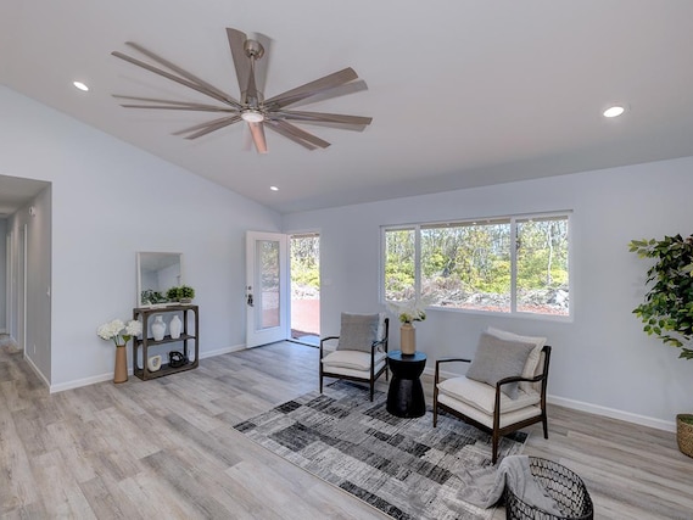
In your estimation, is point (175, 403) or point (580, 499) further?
point (175, 403)

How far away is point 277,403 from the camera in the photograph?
3602 mm

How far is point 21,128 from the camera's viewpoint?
359 cm

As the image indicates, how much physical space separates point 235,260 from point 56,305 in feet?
8.00

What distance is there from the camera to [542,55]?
212 centimetres

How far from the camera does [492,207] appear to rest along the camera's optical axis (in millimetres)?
4098

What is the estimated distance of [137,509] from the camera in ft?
6.73

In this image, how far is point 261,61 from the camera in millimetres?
2440

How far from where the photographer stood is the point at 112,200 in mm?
4287

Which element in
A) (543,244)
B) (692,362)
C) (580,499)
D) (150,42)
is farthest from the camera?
(543,244)

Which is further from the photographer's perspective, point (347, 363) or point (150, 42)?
point (347, 363)

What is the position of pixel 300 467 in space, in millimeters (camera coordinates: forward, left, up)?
(2507, 356, -1581)

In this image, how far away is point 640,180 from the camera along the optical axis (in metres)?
3.24

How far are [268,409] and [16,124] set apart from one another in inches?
165

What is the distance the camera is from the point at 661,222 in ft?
10.3

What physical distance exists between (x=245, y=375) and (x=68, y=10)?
4019mm

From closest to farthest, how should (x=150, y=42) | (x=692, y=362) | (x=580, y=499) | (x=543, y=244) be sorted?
(x=580, y=499)
(x=150, y=42)
(x=692, y=362)
(x=543, y=244)

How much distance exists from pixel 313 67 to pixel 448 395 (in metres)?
2.98

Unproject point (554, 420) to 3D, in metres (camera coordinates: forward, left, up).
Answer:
(3.29, -2.04, -1.58)

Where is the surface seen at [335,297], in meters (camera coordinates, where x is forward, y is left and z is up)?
(5.61, 0.19, -0.65)

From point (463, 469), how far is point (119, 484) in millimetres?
2490

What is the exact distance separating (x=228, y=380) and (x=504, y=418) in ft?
10.7

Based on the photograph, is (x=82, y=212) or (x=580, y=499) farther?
(x=82, y=212)
